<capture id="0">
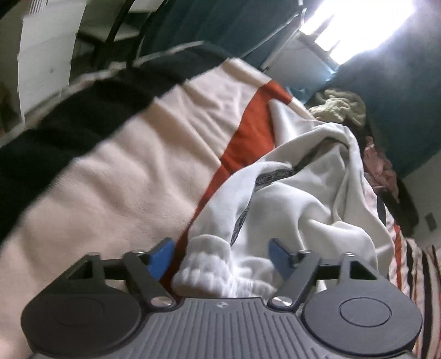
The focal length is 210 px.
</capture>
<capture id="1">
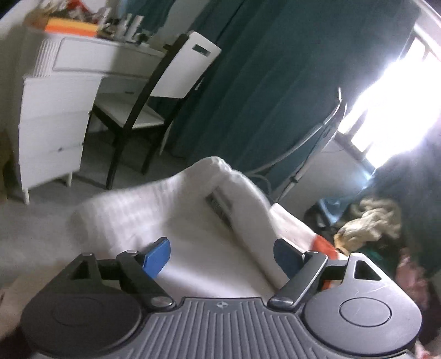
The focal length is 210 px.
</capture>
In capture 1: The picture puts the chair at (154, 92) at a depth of 33.3 inches.
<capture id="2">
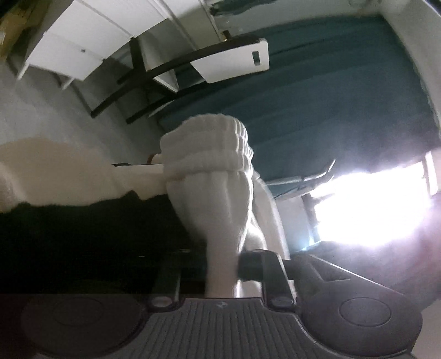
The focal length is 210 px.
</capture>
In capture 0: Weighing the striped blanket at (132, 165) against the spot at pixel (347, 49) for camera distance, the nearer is the striped blanket at (132, 165).
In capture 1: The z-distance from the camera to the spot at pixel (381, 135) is 47.9 inches.
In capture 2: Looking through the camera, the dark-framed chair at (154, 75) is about 32.7 inches away.
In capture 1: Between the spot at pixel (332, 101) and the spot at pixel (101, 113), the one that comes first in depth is the spot at pixel (101, 113).
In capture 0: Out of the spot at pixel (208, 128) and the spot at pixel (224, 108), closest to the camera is the spot at pixel (208, 128).
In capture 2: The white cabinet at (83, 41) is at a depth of 20.7 inches.
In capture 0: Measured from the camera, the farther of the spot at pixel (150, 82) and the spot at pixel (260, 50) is the spot at pixel (260, 50).
